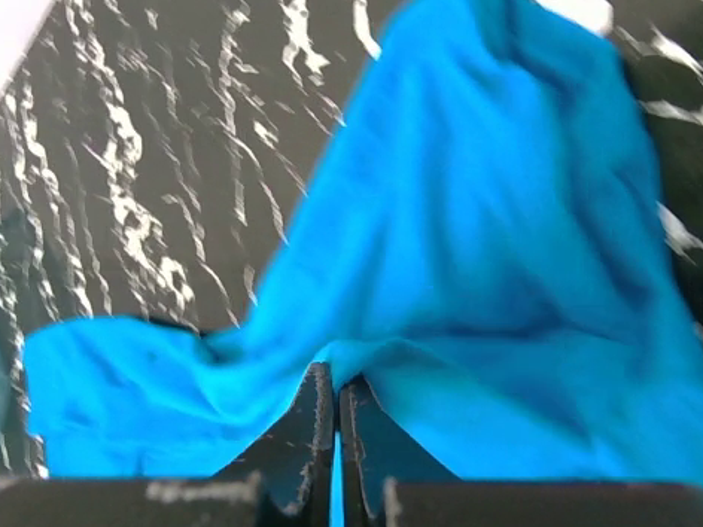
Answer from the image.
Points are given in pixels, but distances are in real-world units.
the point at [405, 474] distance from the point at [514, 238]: 16.6 centimetres.
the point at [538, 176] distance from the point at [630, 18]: 8.0 centimetres.
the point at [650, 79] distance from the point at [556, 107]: 4.3 centimetres.
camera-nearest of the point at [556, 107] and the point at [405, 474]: The point at [405, 474].
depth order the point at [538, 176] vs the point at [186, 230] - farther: The point at [186, 230].
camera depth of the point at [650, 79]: 23.6 centimetres.
